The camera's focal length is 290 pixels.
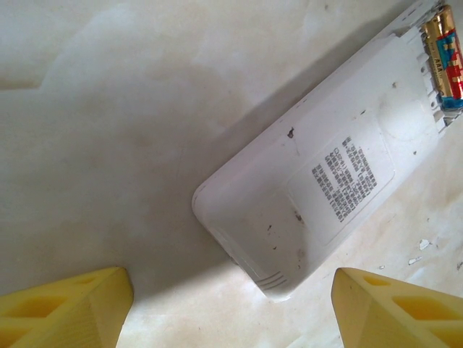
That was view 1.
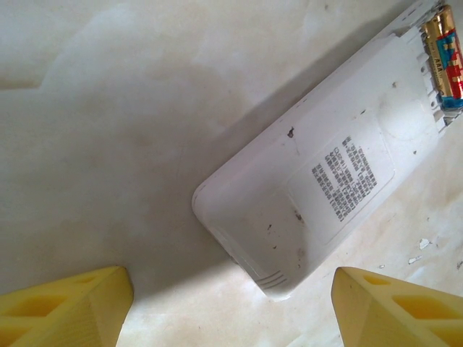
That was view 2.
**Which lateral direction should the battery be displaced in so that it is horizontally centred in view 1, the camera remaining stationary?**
Left.

